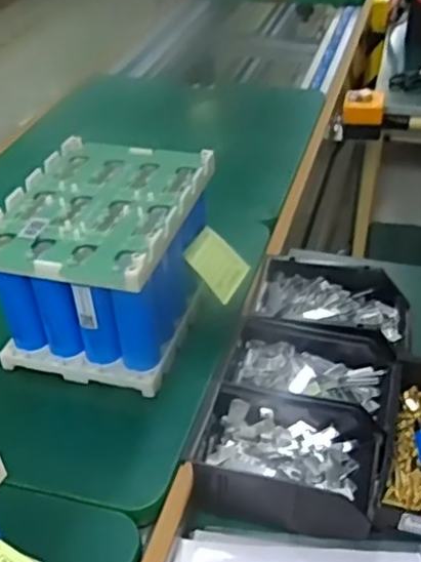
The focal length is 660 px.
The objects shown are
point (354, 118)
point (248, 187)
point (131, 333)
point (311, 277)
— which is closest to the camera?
point (131, 333)

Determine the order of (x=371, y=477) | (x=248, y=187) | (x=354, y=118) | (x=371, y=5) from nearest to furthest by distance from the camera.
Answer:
1. (x=371, y=477)
2. (x=248, y=187)
3. (x=354, y=118)
4. (x=371, y=5)

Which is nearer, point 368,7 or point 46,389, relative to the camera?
point 46,389

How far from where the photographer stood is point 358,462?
599 mm

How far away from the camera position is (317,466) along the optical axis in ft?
1.986

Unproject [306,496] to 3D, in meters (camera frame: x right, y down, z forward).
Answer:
(0.083, 0.184, 0.543)

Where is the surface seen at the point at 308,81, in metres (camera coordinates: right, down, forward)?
(0.205, -0.410, 1.444)

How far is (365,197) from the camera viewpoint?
1.465 m

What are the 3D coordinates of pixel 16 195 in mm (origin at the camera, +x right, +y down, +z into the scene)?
(-199, -86, 694)

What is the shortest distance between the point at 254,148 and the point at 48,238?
1.985ft

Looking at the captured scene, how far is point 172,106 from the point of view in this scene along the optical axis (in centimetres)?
136.4

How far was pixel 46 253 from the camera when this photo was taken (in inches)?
23.97

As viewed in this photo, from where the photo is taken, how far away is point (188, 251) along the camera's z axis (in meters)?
0.726

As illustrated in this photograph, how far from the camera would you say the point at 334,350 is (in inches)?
27.57

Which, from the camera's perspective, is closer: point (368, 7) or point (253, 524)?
point (253, 524)

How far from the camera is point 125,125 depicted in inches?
50.39

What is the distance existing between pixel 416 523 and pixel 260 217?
509mm

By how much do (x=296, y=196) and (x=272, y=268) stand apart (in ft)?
0.722

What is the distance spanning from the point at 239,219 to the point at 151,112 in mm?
447

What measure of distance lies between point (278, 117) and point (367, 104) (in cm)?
16.7

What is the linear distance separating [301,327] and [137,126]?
71.3 centimetres

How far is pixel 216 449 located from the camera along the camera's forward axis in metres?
0.617

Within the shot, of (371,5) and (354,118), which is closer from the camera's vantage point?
(354,118)
